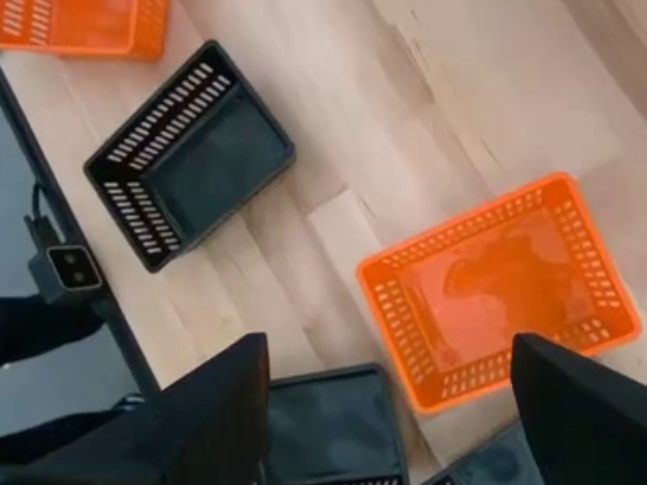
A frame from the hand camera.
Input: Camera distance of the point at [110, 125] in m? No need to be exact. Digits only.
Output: 0.52
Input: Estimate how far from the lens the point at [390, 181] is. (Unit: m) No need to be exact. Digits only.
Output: 0.43
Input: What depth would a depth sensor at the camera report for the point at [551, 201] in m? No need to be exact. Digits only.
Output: 0.37
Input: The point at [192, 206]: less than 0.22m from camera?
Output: No
